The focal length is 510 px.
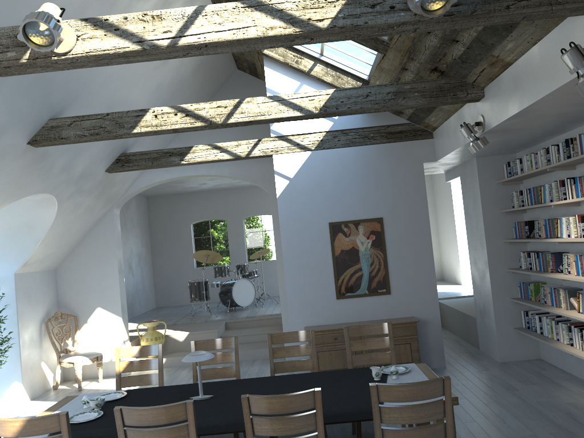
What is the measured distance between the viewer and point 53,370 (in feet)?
25.8

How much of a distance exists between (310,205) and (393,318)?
189 centimetres

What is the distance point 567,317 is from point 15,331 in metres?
6.99

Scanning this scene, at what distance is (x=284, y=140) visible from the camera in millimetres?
6978

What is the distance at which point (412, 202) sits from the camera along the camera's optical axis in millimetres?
6883

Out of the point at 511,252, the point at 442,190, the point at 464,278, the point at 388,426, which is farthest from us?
the point at 442,190

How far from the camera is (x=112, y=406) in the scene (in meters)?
3.87

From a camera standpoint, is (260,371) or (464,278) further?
(464,278)

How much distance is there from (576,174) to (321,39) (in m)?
3.74

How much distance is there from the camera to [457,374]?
21.0 feet

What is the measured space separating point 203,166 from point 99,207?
1744mm

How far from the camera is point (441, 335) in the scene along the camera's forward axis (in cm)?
679

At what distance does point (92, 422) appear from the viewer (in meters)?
3.55

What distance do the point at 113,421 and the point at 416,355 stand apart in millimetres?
4093

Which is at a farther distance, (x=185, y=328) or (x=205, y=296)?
(x=205, y=296)

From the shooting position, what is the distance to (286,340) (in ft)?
16.1

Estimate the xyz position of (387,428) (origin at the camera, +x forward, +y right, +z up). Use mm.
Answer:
(2937, 555, -1217)

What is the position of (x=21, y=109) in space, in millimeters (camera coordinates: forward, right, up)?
(4600, -2456, 998)

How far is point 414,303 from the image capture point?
682 cm

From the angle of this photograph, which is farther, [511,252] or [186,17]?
[511,252]

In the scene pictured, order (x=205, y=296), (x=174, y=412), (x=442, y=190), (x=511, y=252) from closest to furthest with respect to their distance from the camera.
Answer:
(x=174, y=412) < (x=511, y=252) < (x=205, y=296) < (x=442, y=190)

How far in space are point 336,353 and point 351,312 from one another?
2.05ft

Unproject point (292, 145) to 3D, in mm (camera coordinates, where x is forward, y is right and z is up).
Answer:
(6974, 4, 1011)
